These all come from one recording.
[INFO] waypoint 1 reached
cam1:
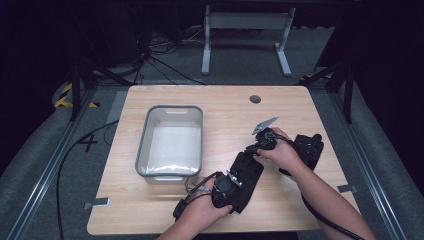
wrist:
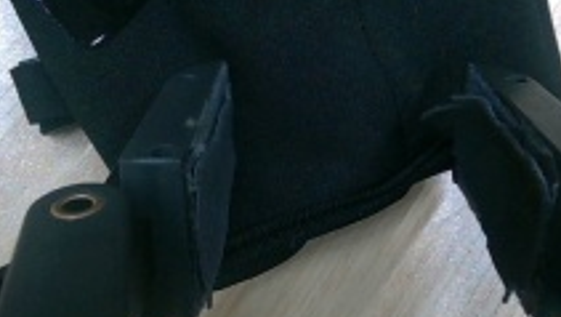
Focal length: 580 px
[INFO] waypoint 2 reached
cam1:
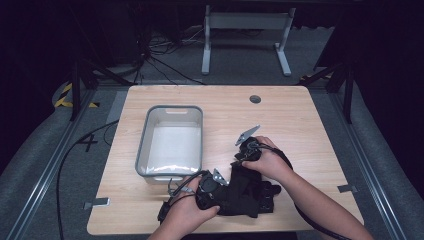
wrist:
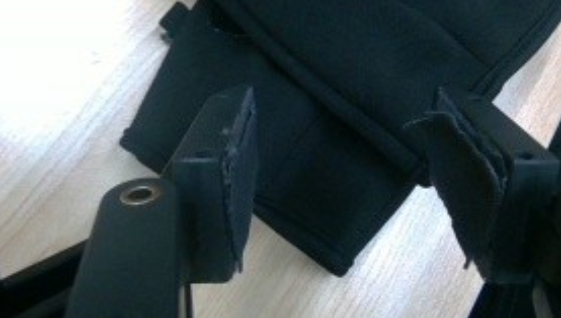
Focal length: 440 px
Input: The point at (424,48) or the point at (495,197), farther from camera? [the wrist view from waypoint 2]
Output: The point at (424,48)
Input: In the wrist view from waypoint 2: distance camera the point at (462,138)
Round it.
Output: About 9 cm
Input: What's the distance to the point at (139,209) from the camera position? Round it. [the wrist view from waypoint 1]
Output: About 7 cm
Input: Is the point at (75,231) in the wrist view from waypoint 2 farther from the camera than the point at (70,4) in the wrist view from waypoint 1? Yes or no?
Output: Yes
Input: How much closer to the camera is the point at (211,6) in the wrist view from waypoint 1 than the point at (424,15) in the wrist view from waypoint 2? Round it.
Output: 5 cm
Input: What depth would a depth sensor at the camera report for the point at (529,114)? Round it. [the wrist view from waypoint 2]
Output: About 16 cm
